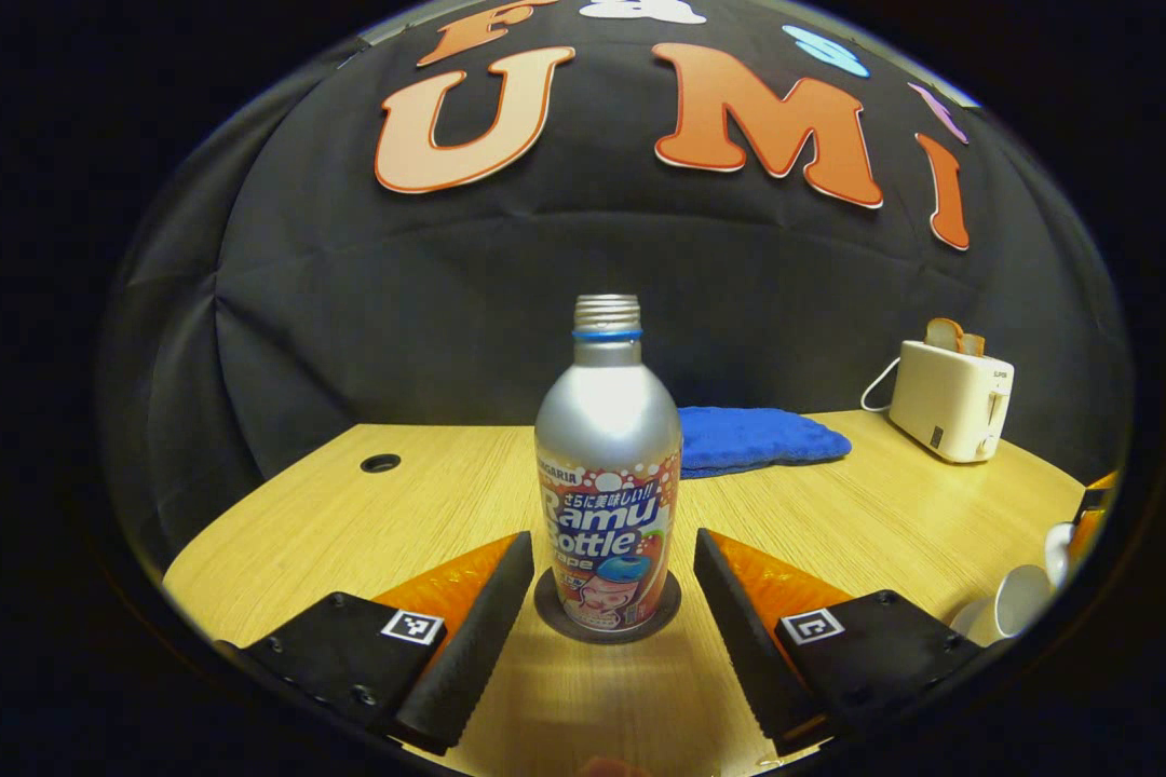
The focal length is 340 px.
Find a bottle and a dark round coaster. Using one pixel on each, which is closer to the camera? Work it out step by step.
Bottle: pixel (609, 433), depth ≈ 10.8 cm
Dark round coaster: pixel (546, 597), depth ≈ 16.6 cm
Depths: 10.8 < 16.6
Closer to the camera: bottle
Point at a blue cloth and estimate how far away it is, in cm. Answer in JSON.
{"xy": [739, 438], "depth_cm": 34.2}
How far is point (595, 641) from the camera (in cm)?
13.5
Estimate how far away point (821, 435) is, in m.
0.353
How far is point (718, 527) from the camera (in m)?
0.237
